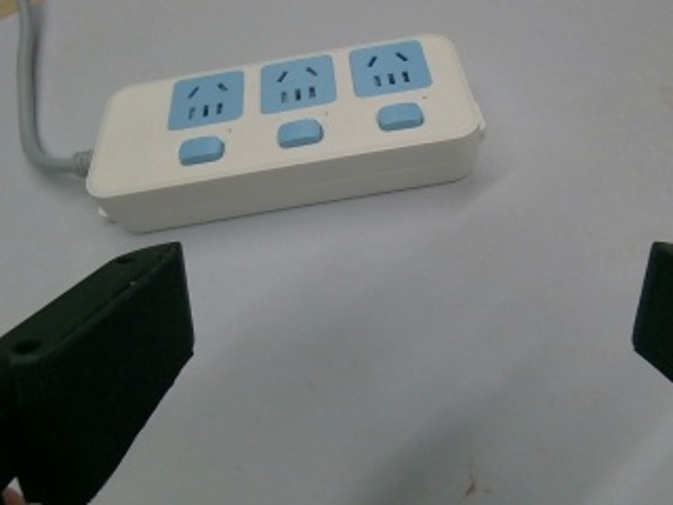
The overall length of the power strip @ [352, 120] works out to 6.4 inches.
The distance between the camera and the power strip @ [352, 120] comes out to 7.5 inches.
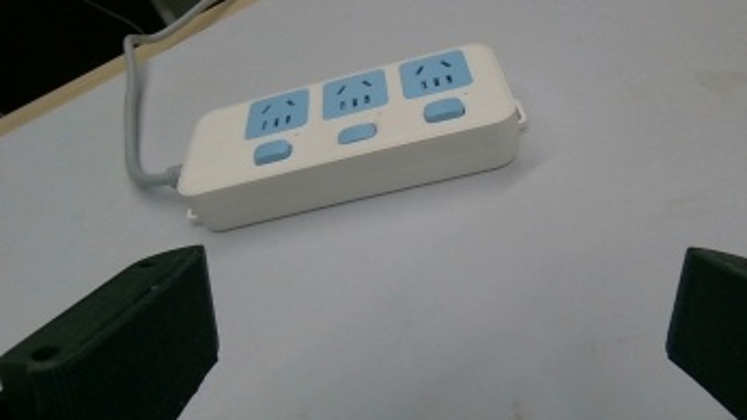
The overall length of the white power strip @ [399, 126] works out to 6.5 inches.
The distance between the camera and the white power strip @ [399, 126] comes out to 8.5 inches.
